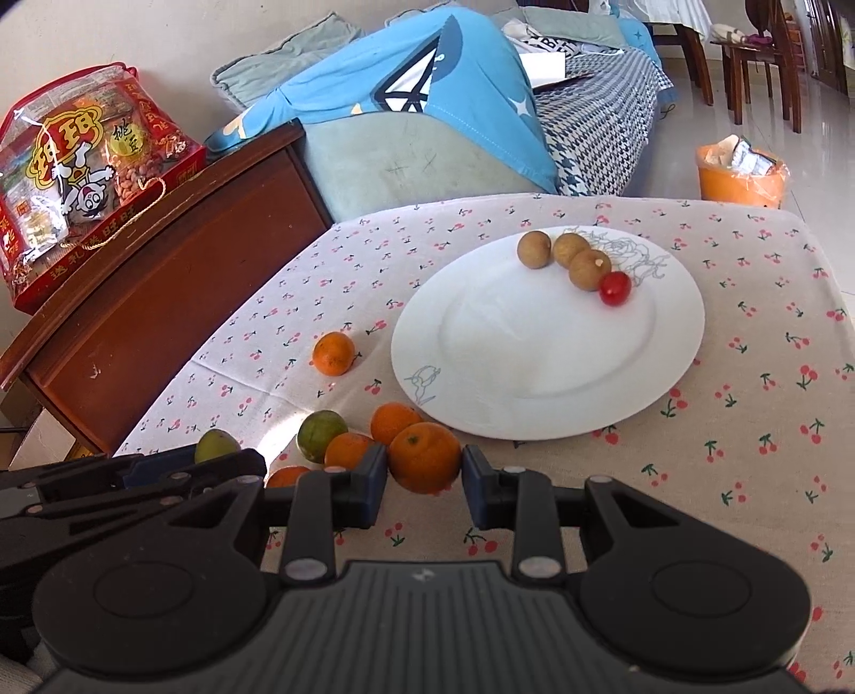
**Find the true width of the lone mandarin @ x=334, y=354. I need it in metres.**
0.031 metres wide.

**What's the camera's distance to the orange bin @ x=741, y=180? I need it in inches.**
It's 17.8 inches away.

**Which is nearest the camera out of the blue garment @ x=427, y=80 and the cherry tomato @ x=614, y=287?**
The closer one is the cherry tomato.

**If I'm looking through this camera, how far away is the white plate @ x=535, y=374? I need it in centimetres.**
Roughly 21.7 centimetres.

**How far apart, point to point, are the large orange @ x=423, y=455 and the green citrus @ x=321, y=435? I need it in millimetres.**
Estimated: 104 millimetres.

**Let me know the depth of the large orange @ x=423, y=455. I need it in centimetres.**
About 13.1 centimetres from the camera.

